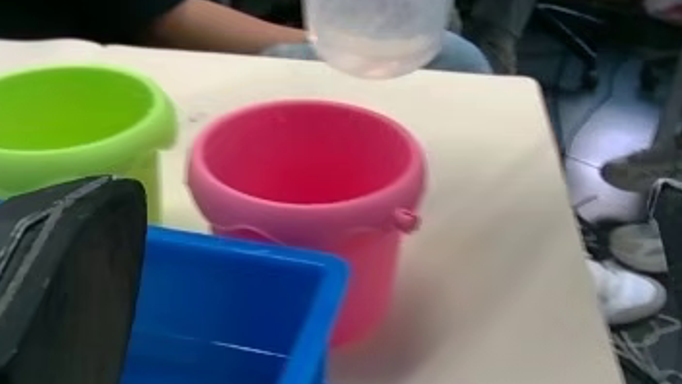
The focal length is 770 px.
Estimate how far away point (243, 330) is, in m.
0.334
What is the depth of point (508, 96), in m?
0.627
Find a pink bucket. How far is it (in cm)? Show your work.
Position in the image: (324, 177)
Edges: (236, 110), (396, 262)
Size in the image = √((396 - 236)² + (262 - 110)²) = 221 px
Actual size ≈ 11.4 cm
Depth = focal length × actual size / size in the image = 770 × 11.4 / 221 = 39.7 cm
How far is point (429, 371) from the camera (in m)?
0.374
